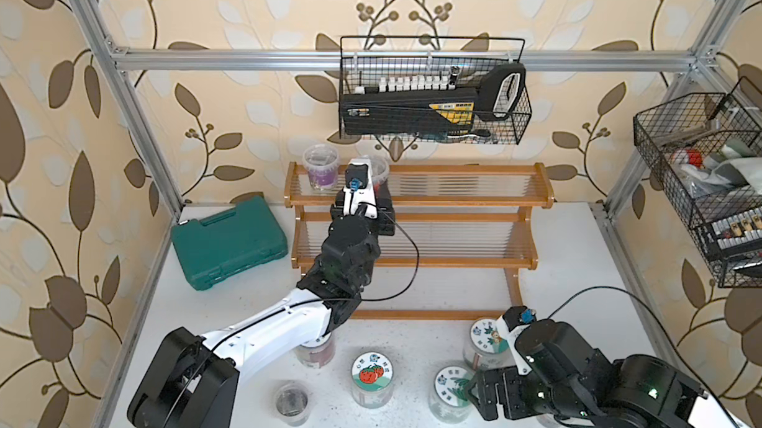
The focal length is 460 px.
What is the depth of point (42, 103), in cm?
77.3
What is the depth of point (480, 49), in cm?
92.7
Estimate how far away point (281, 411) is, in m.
0.826
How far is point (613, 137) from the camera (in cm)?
108.5
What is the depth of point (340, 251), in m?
0.605
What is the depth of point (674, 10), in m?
0.871
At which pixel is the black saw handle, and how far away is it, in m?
(495, 75), 0.840 m
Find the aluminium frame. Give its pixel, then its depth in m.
(115, 65), 0.937 m
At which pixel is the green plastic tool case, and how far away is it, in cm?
(229, 244), 111.5 cm
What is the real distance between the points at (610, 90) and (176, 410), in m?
1.041
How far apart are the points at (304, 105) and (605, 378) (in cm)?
80.1
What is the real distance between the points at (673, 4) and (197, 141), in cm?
104.2
